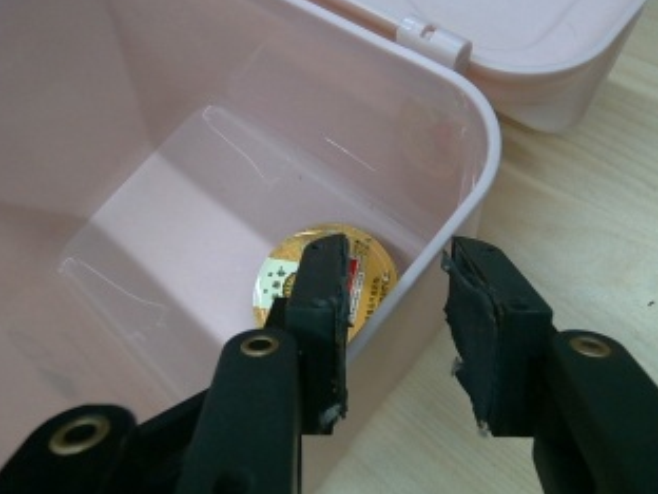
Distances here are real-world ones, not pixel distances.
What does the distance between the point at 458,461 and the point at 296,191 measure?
0.529ft

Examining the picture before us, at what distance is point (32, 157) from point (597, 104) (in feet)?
0.992

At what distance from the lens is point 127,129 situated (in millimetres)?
278

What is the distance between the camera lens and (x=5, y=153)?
0.237 m

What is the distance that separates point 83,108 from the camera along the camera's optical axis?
0.252 metres

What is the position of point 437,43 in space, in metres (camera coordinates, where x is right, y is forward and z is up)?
(0.029, 0.120, 0.054)

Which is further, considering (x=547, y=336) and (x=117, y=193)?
(x=117, y=193)

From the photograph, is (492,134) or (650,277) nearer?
(492,134)

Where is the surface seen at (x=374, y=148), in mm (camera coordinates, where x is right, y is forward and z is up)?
(21, 207, 44)

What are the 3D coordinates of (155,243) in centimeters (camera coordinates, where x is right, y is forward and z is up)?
(-10.1, 27.6, 0.2)

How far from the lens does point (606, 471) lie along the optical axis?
2.00 inches

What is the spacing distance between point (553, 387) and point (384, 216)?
181mm

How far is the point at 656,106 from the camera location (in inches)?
9.14

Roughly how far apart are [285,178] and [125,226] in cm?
10.3

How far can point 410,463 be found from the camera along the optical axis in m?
0.203

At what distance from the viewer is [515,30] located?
147 millimetres

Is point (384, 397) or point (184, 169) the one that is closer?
point (384, 397)

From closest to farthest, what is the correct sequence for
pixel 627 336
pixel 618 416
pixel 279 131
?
pixel 618 416 → pixel 627 336 → pixel 279 131

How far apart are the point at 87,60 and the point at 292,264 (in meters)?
0.148

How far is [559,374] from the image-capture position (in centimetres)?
6.5

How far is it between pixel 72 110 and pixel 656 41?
1.060 feet

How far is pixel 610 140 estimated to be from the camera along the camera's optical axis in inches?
9.12

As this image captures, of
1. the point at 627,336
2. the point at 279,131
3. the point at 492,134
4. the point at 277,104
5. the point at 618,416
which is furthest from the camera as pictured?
the point at 279,131
